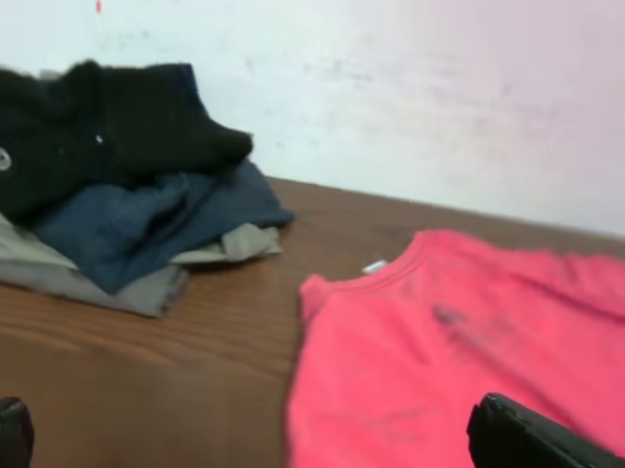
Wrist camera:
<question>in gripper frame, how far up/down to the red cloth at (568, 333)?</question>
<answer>0.178 m down</answer>
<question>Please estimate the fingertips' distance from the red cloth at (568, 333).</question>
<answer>around 0.444 m</answer>
